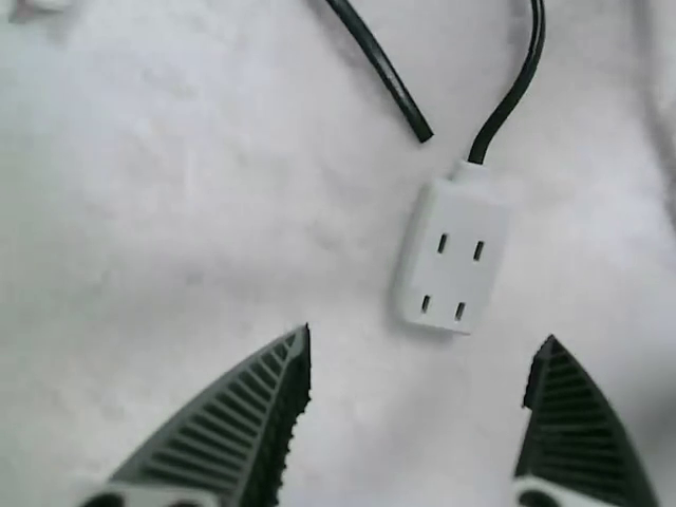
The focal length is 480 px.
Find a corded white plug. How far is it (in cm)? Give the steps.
Pixel: (456, 238)
Edges: (434, 327), (475, 164)
Span in the image = sqrt((475 - 434)^2 + (327 - 164)^2) = 168 px
Physical span ≈ 6.0 cm
Depth = focal length * physical span / span in the image = 480 * 6.0 / 168 = 17.1 cm
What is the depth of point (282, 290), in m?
0.171
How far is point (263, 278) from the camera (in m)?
0.169
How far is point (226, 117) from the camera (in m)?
0.148
